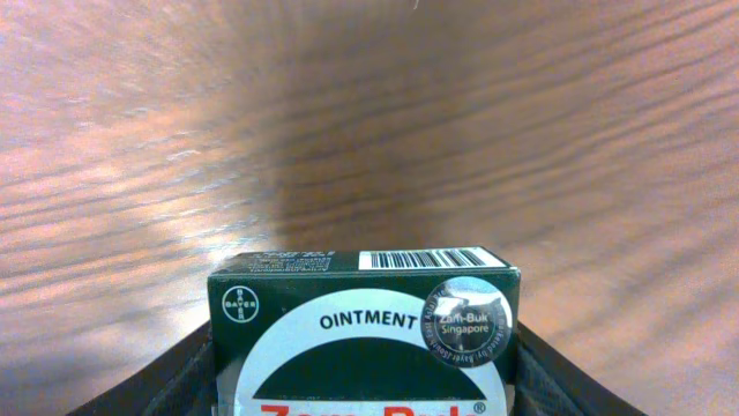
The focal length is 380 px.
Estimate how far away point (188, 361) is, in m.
0.068
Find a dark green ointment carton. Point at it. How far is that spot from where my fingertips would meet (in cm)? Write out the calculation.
Where the fingertips would meet: pixel (365, 344), depth: about 9.5 cm
Dark green ointment carton: pixel (360, 333), depth: about 7.3 cm
Ahead = object depth - fingertip depth = 7.3 - 9.5 = -2.2 cm
Right of the fingertips: about -0.1 cm
Down from the fingertips: about -1.0 cm
Straight-line distance = sqrt(ahead^2 + right^2 + down^2) = sqrt((-2.2)^2 + (-0.1)^2 + (-1.0)^2) = 2.4 cm
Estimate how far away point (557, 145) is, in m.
0.138
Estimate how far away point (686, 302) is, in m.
0.149
